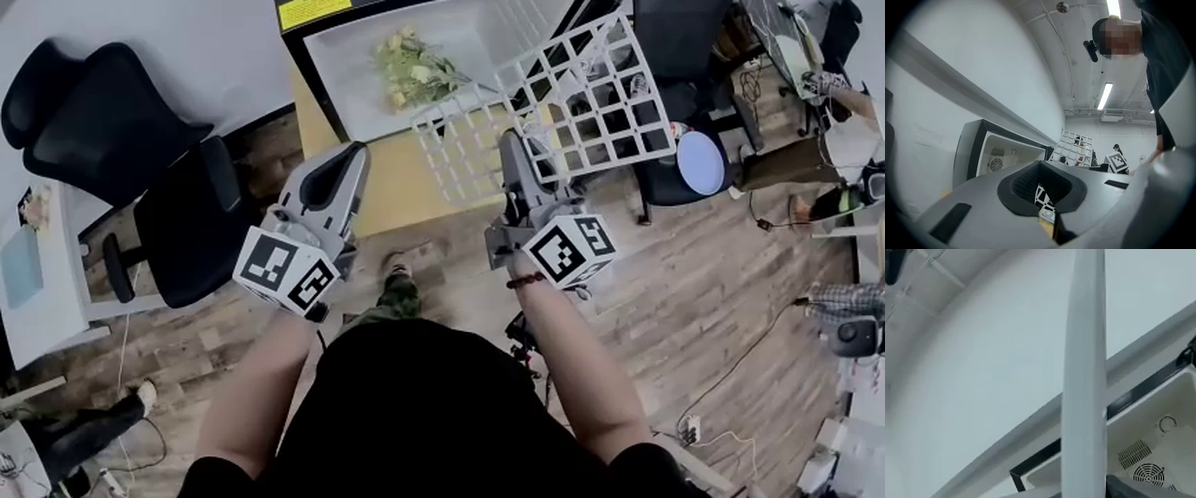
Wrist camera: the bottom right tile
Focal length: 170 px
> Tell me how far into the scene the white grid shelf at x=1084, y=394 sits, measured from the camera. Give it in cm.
6.7
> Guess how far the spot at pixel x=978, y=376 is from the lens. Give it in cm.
114.1
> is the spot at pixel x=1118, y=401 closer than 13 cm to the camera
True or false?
False.
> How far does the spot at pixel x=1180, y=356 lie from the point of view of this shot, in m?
0.216
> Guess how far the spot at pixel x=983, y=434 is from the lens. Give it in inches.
38.2
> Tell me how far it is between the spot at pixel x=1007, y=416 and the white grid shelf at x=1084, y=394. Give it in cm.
88.7
